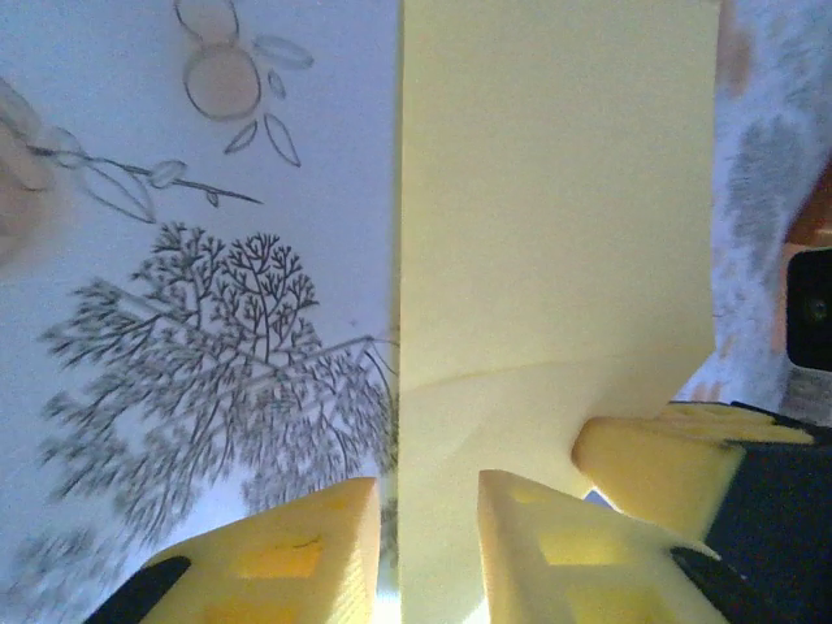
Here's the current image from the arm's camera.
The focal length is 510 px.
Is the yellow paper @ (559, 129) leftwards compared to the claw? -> no
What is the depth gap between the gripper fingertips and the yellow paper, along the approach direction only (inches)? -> 2.9 inches
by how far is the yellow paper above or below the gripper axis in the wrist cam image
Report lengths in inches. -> up: 2.2 inches
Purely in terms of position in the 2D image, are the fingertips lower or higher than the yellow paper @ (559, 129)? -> lower
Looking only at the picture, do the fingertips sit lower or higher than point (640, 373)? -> lower
